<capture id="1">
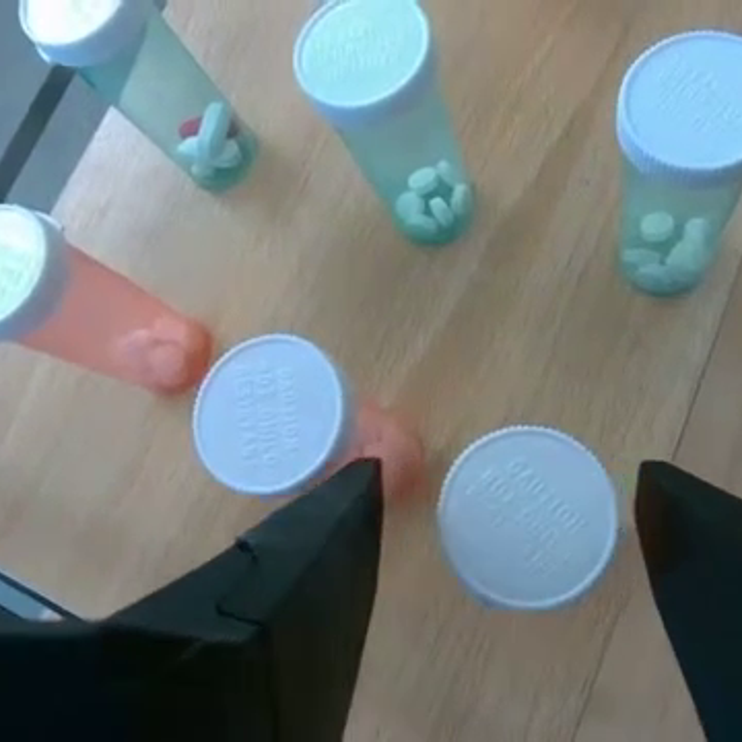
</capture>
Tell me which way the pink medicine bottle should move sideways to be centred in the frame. Right.
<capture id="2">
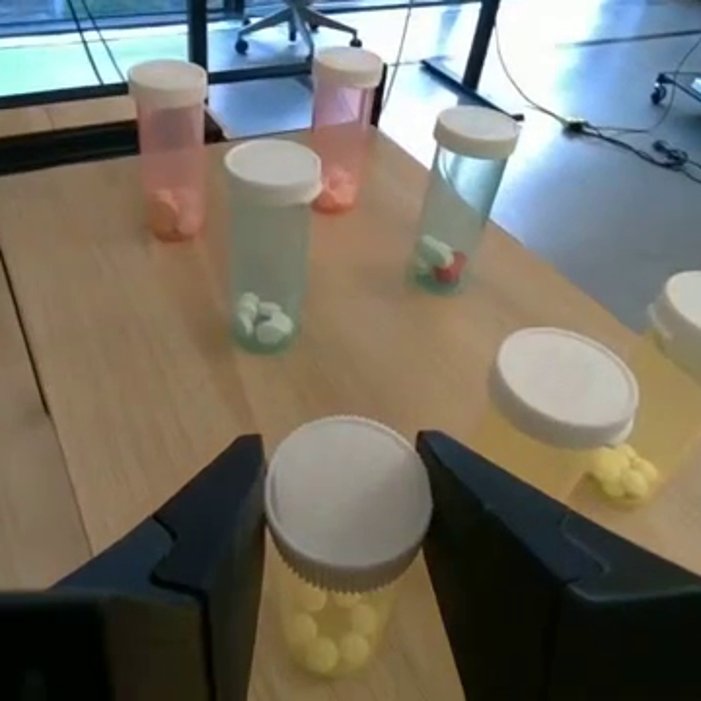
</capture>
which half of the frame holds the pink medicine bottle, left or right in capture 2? Left.
